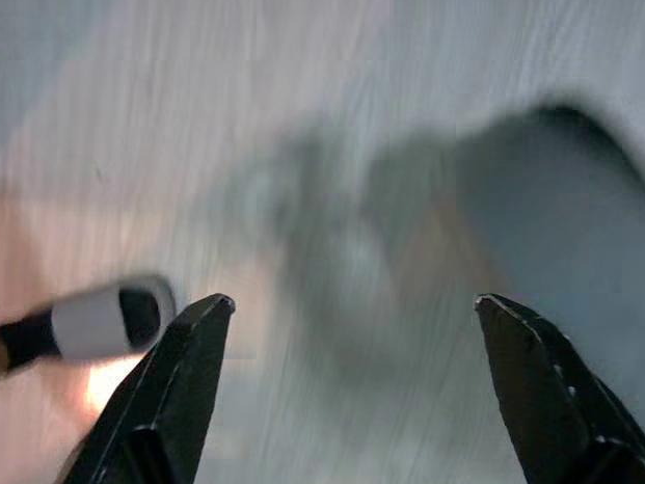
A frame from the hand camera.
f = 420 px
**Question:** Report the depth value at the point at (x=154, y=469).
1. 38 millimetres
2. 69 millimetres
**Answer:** 2

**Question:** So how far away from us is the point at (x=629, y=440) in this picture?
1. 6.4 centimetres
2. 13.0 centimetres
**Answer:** 1

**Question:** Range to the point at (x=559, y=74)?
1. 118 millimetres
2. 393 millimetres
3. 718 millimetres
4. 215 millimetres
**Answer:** 2

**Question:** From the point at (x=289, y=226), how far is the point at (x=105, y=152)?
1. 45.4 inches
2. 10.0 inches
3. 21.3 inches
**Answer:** 2

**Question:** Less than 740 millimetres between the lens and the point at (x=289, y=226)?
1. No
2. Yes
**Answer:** 2

